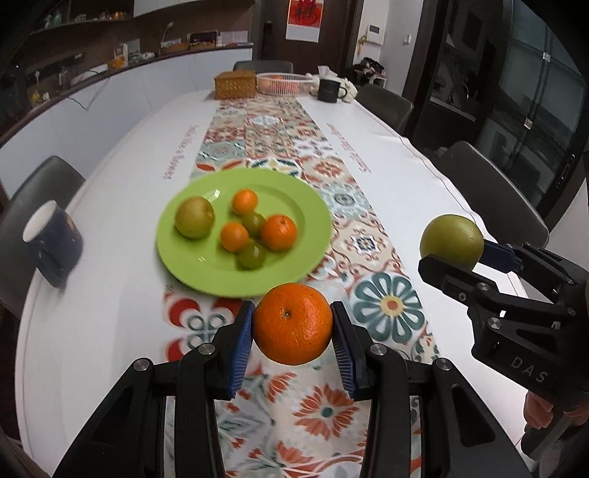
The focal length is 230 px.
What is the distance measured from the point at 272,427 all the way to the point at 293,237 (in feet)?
0.633

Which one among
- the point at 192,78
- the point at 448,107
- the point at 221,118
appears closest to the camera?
the point at 221,118

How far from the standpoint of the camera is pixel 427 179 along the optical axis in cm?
44.2

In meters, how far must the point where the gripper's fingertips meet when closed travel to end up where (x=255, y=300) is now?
0.100

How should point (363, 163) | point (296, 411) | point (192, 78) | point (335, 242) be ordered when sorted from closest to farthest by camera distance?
1. point (296, 411)
2. point (335, 242)
3. point (363, 163)
4. point (192, 78)

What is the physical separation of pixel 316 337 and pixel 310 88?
3.271ft

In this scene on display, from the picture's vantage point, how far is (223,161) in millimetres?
387

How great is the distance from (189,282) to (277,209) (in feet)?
0.504

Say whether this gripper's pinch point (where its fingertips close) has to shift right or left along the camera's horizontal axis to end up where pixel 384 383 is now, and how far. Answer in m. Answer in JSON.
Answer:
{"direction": "right", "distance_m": 0.029}

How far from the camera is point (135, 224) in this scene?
10.73 inches

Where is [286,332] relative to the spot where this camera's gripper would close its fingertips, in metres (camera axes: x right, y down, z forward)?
(-0.002, 0.000, -0.039)

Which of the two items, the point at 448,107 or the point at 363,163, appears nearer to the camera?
the point at 363,163

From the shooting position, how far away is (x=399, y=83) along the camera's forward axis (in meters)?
1.403

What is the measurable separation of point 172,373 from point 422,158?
2.190 ft

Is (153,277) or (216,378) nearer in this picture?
(216,378)

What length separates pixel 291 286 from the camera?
0.357 feet

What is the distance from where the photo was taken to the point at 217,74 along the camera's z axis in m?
1.344

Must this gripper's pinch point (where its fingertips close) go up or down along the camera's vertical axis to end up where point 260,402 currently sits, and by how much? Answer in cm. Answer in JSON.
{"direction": "down", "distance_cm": 9.6}

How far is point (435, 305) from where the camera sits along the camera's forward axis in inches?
9.29

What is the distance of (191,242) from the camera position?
9.86 inches

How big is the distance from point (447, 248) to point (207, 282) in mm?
207

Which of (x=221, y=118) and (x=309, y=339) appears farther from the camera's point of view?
(x=221, y=118)

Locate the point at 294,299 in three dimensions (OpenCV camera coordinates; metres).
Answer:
(0.001, 0.022, 0.101)

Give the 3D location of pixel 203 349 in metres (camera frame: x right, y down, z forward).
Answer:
(-0.033, 0.037, 0.075)

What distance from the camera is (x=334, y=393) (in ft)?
0.562

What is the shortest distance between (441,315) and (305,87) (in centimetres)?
93.6

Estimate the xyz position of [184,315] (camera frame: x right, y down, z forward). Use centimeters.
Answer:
(-10.8, 6.6, 20.4)
